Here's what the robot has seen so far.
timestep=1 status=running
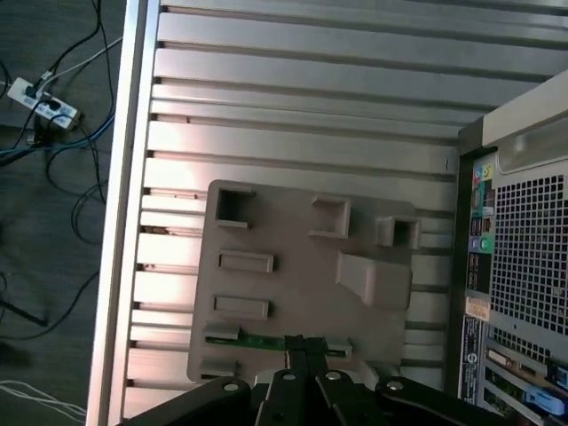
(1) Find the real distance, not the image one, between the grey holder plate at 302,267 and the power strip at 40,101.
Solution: around 46.2 in
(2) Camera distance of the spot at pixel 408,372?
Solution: around 14.5 in
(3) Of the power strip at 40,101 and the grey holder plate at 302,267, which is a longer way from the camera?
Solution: the power strip
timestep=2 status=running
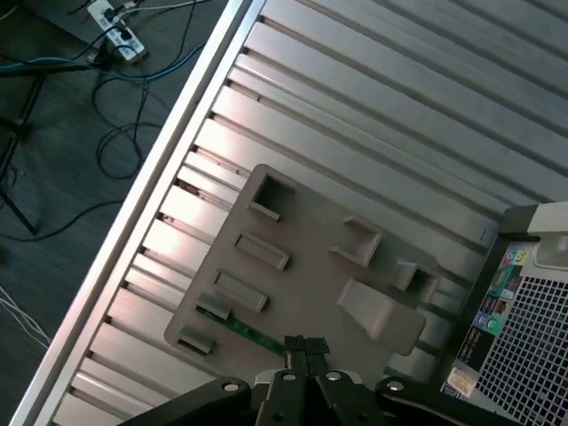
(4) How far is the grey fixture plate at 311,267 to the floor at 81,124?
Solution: around 45.9 in
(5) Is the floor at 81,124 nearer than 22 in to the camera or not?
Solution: no
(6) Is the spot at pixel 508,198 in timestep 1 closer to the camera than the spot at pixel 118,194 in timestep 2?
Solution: yes
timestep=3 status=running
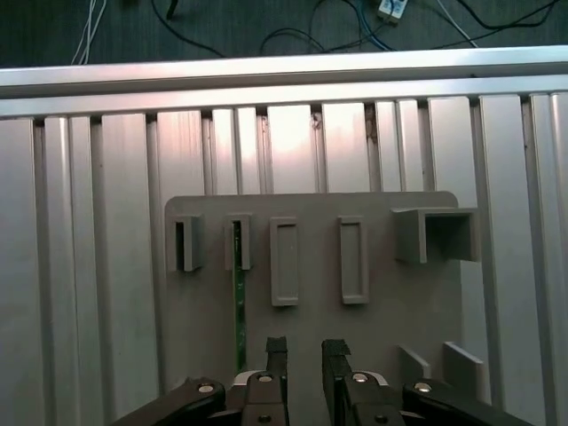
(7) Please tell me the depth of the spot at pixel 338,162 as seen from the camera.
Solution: around 10.1 in
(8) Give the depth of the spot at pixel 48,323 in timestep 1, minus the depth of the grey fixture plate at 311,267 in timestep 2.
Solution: 32.1 in
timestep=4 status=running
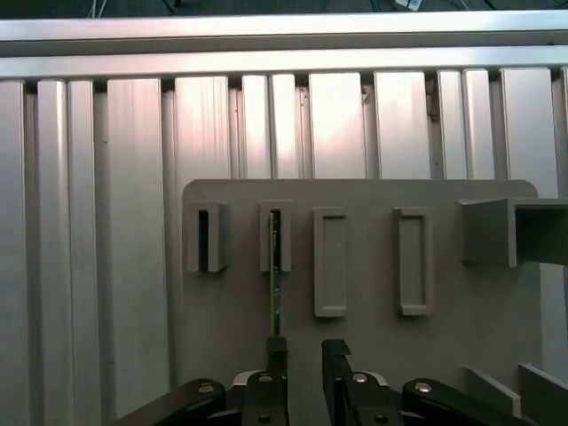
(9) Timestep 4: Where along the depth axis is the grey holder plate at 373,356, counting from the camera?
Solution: around 7.8 in
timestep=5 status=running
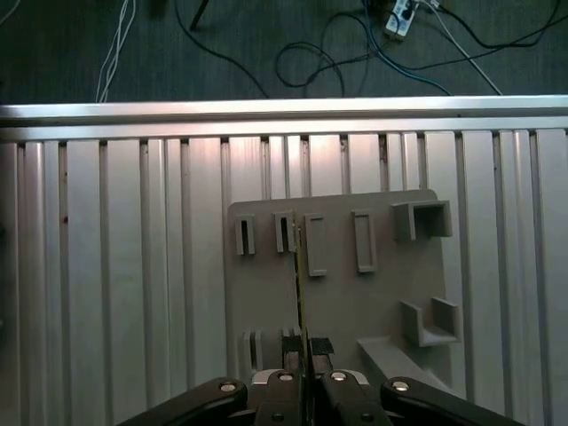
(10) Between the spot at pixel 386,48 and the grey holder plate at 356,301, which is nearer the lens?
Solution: the grey holder plate at 356,301
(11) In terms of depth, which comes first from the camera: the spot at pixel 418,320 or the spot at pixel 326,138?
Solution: the spot at pixel 418,320
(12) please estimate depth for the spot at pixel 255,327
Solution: around 13.3 in
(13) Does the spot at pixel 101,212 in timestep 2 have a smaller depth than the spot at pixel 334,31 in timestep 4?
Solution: no
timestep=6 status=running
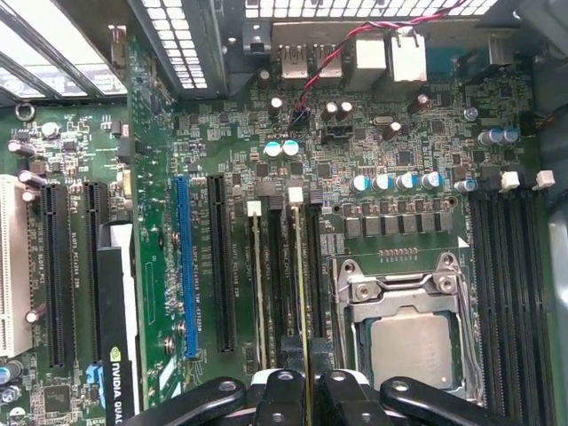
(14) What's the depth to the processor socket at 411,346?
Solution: around 7.3 in
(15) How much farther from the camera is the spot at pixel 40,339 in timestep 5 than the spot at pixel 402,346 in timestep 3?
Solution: 3.7 in
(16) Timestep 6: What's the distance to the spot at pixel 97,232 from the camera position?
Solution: around 6.7 in
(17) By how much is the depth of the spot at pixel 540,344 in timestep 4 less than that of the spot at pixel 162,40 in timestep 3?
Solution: 35.4 in
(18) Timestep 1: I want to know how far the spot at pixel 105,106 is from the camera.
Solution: around 47.7 in
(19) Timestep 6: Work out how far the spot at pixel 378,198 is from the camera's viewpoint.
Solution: around 7.6 in
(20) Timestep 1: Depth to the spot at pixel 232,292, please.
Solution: around 14.0 in
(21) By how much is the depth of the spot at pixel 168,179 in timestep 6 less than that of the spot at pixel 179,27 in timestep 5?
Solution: 41.1 in
